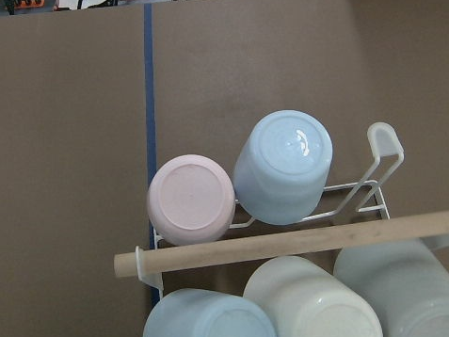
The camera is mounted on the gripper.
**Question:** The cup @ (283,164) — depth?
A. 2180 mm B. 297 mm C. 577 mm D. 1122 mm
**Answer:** B

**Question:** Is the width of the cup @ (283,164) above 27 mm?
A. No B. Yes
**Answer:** B

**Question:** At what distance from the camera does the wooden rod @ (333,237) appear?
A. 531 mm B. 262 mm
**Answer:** B

